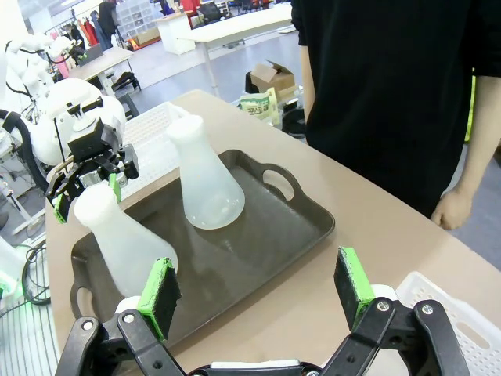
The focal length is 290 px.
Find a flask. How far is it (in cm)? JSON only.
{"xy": [213, 195], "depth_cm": 41.6}
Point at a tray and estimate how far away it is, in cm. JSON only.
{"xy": [228, 262], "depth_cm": 41.3}
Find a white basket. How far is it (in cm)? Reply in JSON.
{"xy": [416, 289], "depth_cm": 26.3}
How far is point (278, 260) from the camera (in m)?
0.399
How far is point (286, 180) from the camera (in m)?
0.509
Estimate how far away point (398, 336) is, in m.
0.082
